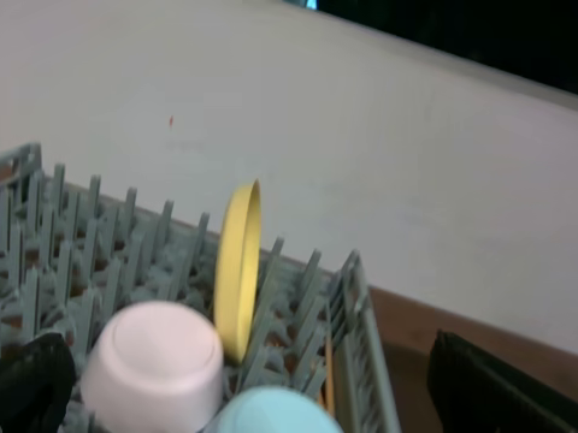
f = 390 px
Measured against the claw, the light blue bowl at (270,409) lies right.
For the fingertips to be even with the light blue bowl, the arm must advance 5 inches.
